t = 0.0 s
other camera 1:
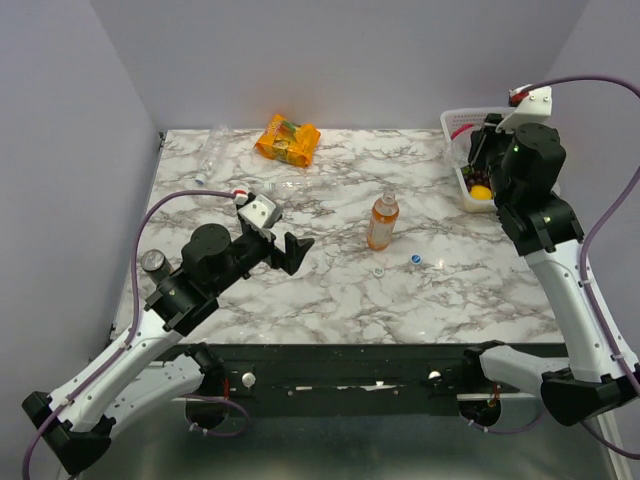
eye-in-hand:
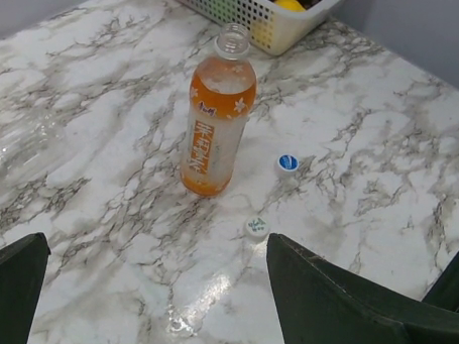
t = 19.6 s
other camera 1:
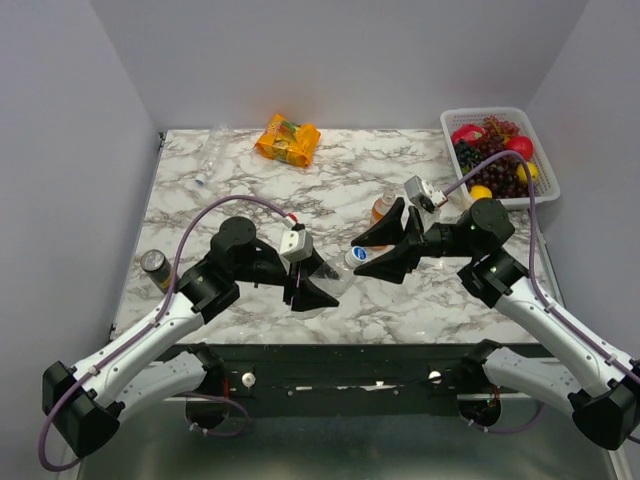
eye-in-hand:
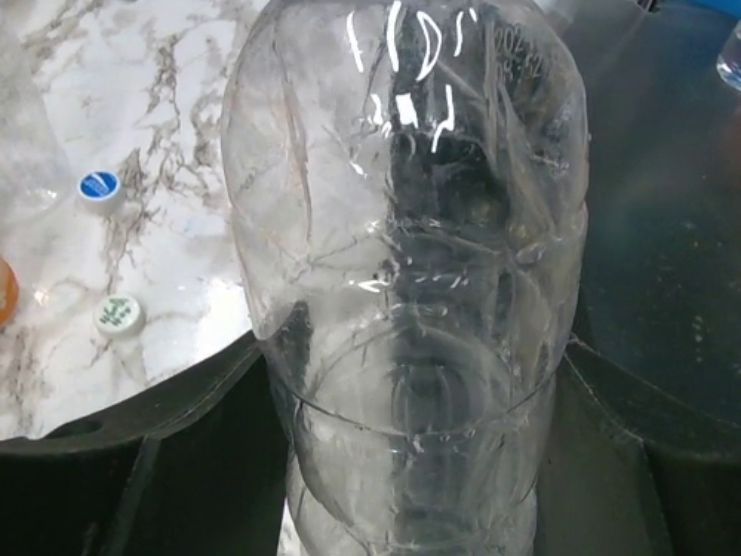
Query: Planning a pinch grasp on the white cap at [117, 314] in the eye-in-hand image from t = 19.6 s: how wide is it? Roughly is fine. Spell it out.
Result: Three centimetres.
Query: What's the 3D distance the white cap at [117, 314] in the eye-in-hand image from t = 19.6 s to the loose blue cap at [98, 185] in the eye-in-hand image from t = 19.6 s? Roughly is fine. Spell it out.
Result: Eleven centimetres.
